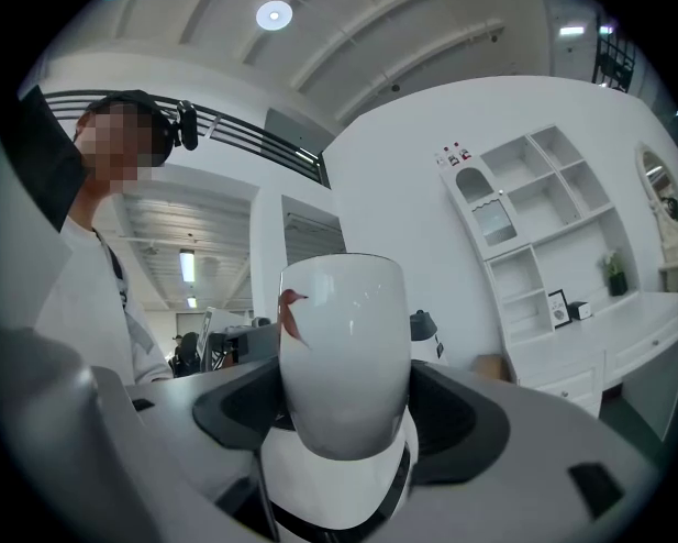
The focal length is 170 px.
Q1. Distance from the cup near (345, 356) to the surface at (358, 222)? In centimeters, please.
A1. 180.8 cm

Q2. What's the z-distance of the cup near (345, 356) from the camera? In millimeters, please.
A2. 70 mm

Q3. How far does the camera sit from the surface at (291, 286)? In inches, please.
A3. 3.3 in

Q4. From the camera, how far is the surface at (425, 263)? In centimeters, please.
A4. 123.5 cm

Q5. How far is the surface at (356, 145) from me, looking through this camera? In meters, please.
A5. 1.913 m

